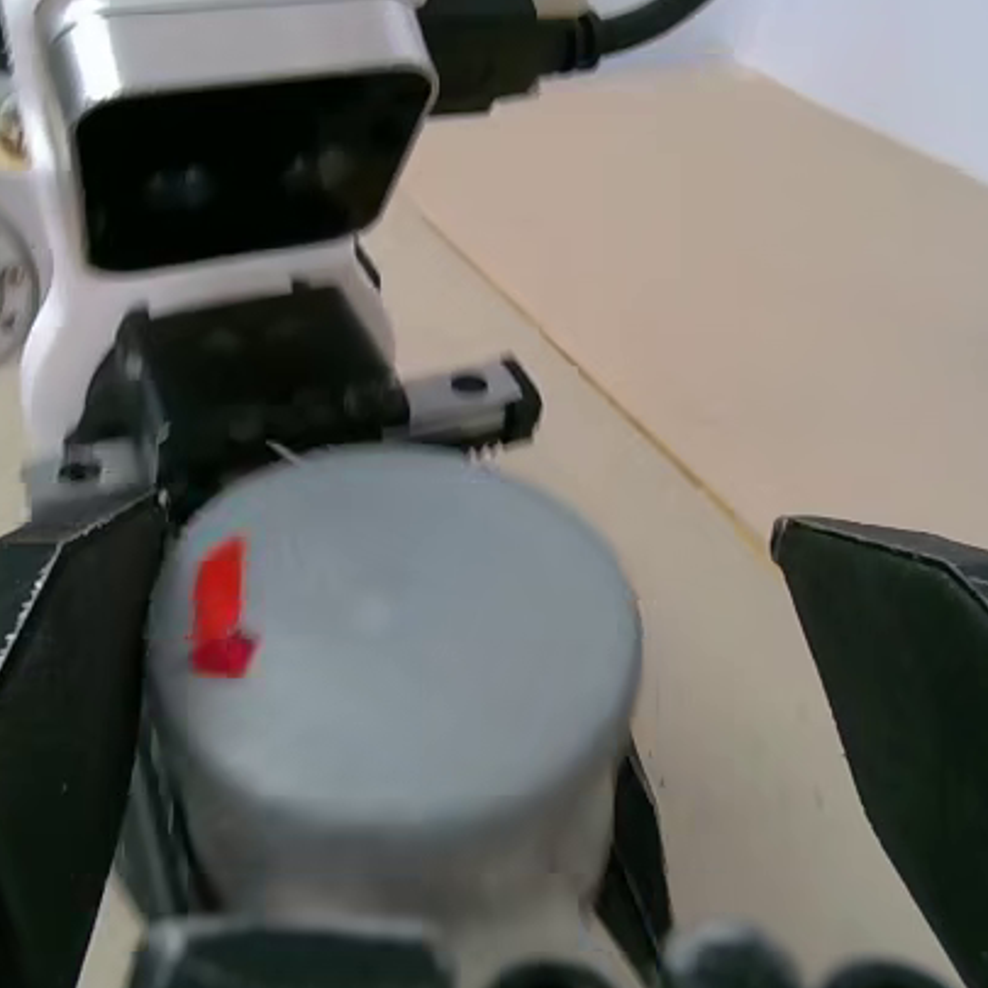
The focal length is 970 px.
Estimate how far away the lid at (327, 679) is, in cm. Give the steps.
Physical span ~ 4.4 cm
Edge pixels: (148, 667), (634, 702)
Span in pixels = sqrt((634 - 148)**2 + (702 - 667)**2) = 487 px
Depth = focal length * physical span / span in pixels = 970 * 4.4 / 487 = 8.8 cm
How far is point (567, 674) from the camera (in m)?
0.087
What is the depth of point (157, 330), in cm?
13.8
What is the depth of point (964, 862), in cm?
7.2
